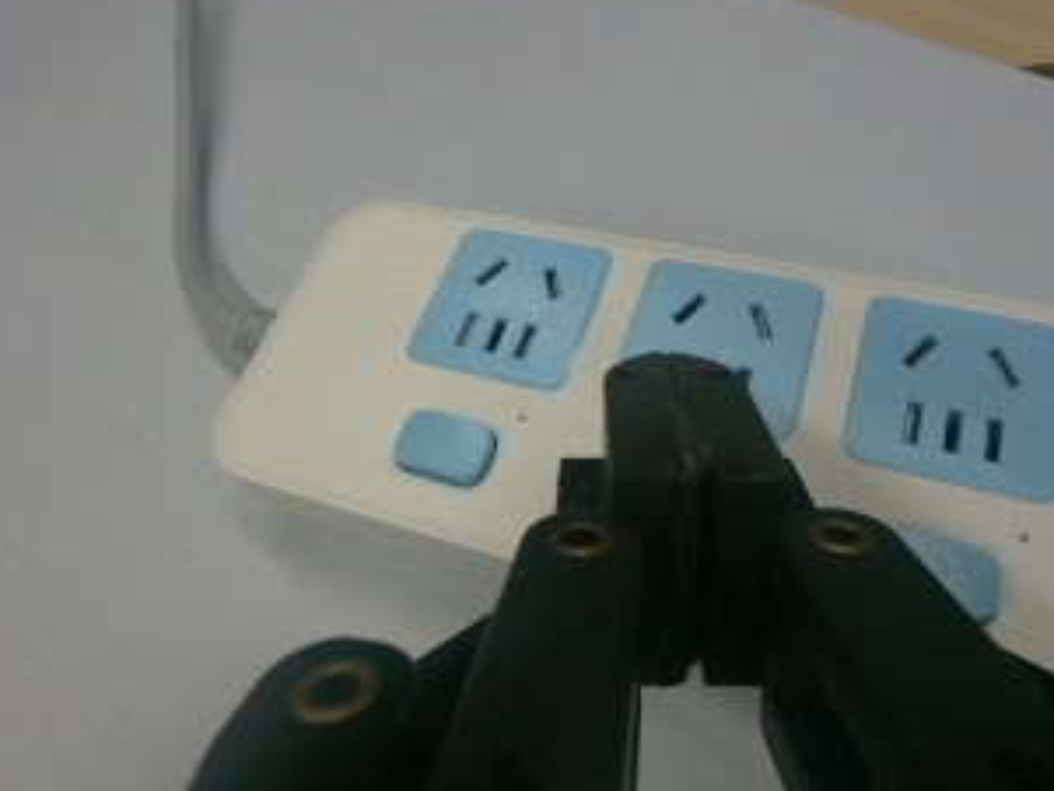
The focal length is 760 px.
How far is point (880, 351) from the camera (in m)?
0.136
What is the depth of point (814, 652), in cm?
6.4
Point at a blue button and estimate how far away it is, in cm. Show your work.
Position in the image: (439, 446)
Opposite edges: (436, 481), (454, 417)
Size in the image = sqrt((454 - 436)^2 + (481 - 417)^2) = 66 px
Physical size ≈ 1.2 cm
Depth = focal length * physical size / size in the image = 760 * 1.2 / 66 = 13.8 cm
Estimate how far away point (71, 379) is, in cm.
19.9
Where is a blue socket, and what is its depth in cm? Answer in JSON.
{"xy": [512, 306], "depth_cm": 15.3}
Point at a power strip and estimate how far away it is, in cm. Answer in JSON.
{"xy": [330, 428], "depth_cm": 14.5}
